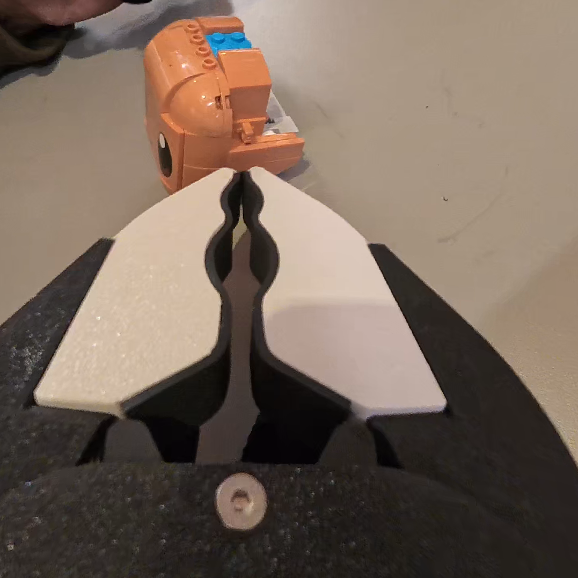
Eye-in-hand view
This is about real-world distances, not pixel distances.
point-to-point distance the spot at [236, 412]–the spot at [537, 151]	14.3 cm
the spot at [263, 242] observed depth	9.8 cm
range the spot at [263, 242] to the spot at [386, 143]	10.6 cm
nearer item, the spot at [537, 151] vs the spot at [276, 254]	the spot at [276, 254]
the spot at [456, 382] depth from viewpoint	7.6 cm
